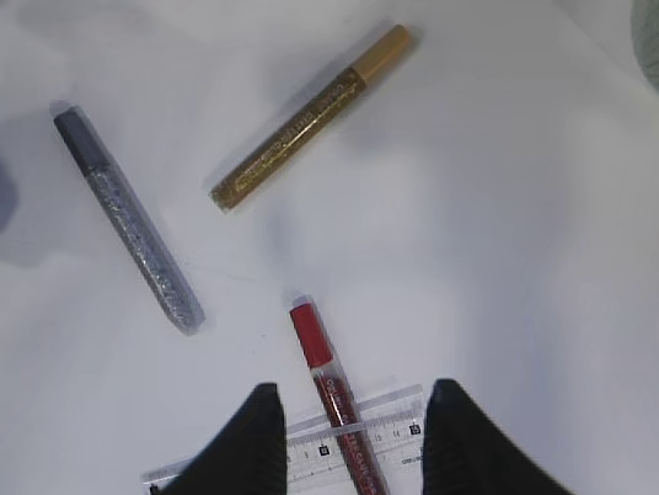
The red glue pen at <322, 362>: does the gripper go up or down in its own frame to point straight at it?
Down.
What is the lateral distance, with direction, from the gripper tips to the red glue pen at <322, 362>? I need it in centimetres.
1.2 cm to the left.
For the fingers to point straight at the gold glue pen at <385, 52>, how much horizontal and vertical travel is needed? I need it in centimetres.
2.2 cm to the right, 4.8 cm up.
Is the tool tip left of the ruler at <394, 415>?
Yes.
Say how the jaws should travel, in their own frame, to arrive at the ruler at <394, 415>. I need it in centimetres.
2.5 cm to the right, 13.0 cm down, 16.2 cm forward.
